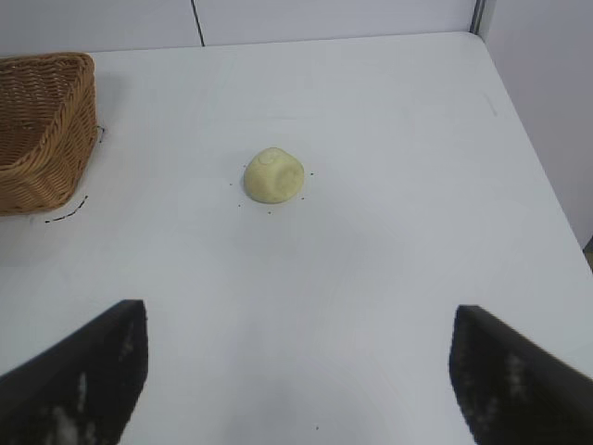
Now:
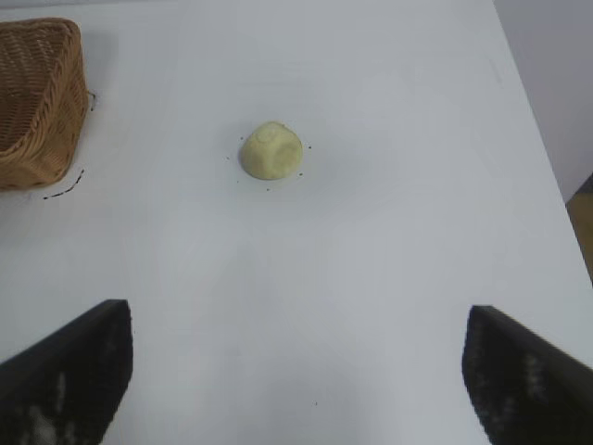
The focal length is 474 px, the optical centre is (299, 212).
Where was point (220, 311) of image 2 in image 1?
[216, 328]
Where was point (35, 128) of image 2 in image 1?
[43, 144]
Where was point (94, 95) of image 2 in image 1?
[103, 129]
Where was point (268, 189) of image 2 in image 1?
[269, 212]
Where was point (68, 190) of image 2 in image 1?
[70, 214]
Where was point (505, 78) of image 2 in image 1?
[502, 113]
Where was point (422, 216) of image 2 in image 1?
[425, 236]
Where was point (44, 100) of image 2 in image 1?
[54, 120]
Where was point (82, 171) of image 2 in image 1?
[86, 196]
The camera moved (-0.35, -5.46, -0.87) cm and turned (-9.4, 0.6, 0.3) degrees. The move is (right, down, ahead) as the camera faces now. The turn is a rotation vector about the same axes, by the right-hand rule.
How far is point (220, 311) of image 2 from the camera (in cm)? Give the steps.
In image 1: (216, 328)
Lens distortion: small
With the camera's turn undone = (216, 328) rotated by (9.4, -0.6, -0.3) degrees = (213, 249)
Disparity in y = 249 - 311 = -62 px
Pixels from centre = 249 - 212 = 37 px
Depth = (focal length * move down - pixels from centre * move ahead) / disparity = (474 * (-5.46) - 37 * (-0.87)) / (-62) = (-2588.04 - (-32.19)) / (-62) = -2555.85 / (-62) = 41.2 cm
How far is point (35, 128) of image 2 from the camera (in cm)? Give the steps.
In image 1: (43, 144)
Lens distortion: small
With the camera's turn undone = (43, 144) rotated by (9.4, -0.6, -0.3) degrees = (26, 63)
Disparity in y = 63 - 128 = -65 px
Pixels from centre = 63 - 212 = -149 px
Depth = (focal length * move down - pixels from centre * move ahead) / disparity = (474 * (-5.46) - (-149) * (-0.87)) / (-65) = (-2588.04 - 129.63) / (-65) = -2717.67 / (-65) = 41.8 cm
